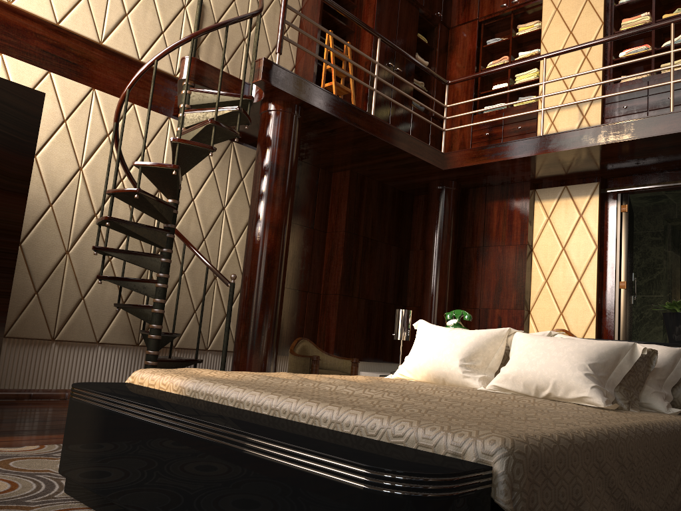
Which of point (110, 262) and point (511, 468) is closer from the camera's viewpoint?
point (511, 468)

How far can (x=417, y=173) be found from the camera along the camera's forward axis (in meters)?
5.66

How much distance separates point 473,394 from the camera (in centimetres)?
215

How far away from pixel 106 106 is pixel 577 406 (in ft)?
12.0

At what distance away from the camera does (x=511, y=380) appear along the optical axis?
2.31 metres

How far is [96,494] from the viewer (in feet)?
5.25

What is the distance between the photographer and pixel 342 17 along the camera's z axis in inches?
238

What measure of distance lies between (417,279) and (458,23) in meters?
2.94

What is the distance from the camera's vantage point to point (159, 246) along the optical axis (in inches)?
153

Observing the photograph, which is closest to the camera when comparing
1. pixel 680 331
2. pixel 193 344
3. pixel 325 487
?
pixel 325 487

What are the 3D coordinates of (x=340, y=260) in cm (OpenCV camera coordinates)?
(0, 5, 562)

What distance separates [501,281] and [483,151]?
1257 millimetres

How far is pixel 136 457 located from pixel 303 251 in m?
4.11

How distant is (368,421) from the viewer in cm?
133

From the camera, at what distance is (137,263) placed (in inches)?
150

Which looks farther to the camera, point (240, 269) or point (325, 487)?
point (240, 269)

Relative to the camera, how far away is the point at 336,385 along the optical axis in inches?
72.6

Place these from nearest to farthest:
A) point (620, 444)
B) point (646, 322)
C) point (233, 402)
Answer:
point (620, 444) → point (233, 402) → point (646, 322)

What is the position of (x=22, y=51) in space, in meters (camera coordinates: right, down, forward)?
(-2.11, -1.35, 3.91)

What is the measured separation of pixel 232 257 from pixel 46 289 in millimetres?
1512

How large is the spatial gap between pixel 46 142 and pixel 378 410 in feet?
11.2

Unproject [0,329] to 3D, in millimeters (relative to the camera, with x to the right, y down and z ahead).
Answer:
(-1479, 323, 2569)
